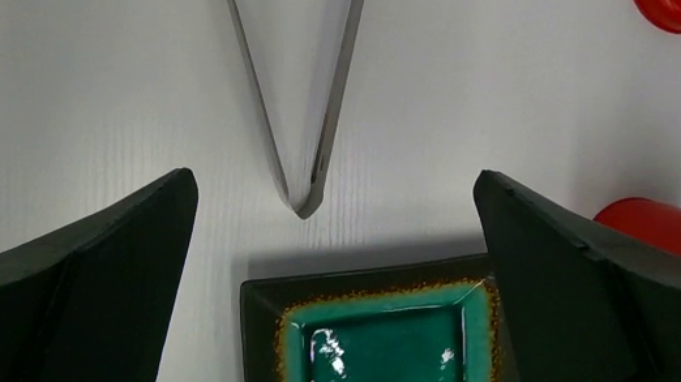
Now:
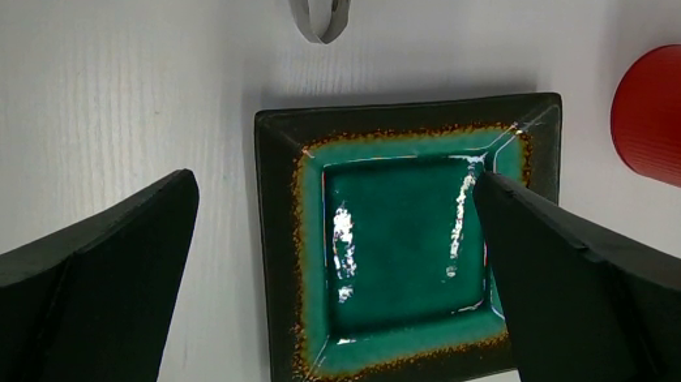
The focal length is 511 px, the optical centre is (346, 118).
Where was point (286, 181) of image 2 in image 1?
[269, 342]
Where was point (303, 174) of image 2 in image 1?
[284, 332]
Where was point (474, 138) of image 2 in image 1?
[442, 293]
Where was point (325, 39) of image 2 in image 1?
[302, 214]
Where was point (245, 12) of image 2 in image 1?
[235, 189]
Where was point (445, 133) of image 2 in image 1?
[415, 290]
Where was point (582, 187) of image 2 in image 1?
hidden
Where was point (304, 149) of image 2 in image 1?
[285, 311]
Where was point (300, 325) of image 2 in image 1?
out of view
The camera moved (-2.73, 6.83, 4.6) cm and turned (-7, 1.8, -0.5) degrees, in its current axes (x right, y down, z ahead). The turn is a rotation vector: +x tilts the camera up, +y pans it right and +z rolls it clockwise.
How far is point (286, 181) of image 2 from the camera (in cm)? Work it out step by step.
Same point in image 1: (269, 342)
Lens distortion: small
With the camera's turn undone = (269, 342) rotated by (7, -1.8, 0.5) degrees = (255, 271)
Disparity in y = 271 - 181 = 90 px
Pixels from centre = 271 - 118 = 153 px
Depth = (focal length * move down - pixels from centre * move ahead) / disparity = (511 * 6.83 - 153 * 4.6) / 90 = (3490.13 - 703.8) / 90 = 2786.33 / 90 = 31.0 cm
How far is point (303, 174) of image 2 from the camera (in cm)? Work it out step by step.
Same point in image 1: (284, 332)
Lens distortion: small
With the camera's turn undone = (284, 332) rotated by (7, -1.8, 0.5) degrees = (269, 262)
Disparity in y = 262 - 174 = 88 px
Pixels from centre = 262 - 118 = 144 px
Depth = (focal length * move down - pixels from centre * move ahead) / disparity = (511 * 6.83 - 144 * 4.6) / 88 = (3490.13 - 662.4) / 88 = 2827.73 / 88 = 32.1 cm
